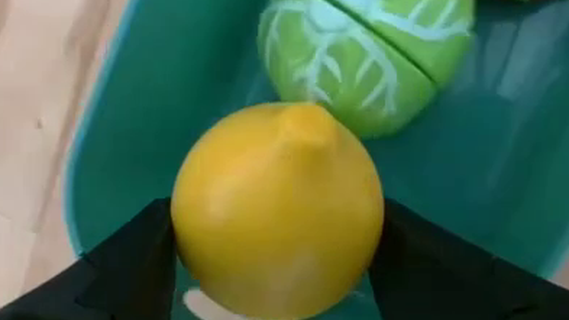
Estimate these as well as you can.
Query: Which is it in the photo: is the teal tub at (x=501, y=164) to the left or to the right of the yellow fruit at (x=275, y=197)?
Result: Right.
Query: Destination is the yellow fruit at (x=275, y=197). Moving the teal tub at (x=501, y=164) there: closer to the camera or farther from the camera?
Result: Closer.
Query: Would you say the yellow fruit at (x=275, y=197) is narrower than 80 mm? Yes or no?
Result: Yes.
